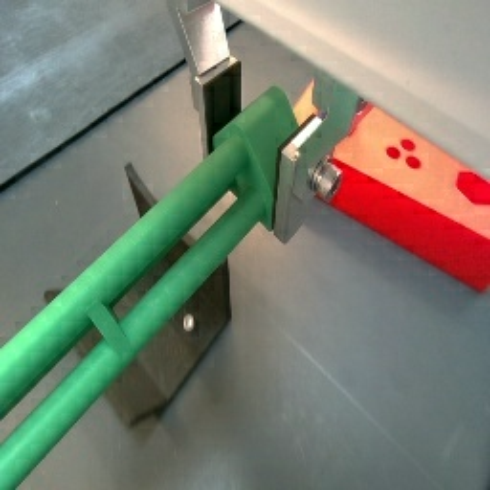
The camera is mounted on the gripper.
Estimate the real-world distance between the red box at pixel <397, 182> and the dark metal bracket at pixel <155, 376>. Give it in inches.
Approx. 10.1 in.
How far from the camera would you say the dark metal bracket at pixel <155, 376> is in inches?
Approx. 9.8 in.
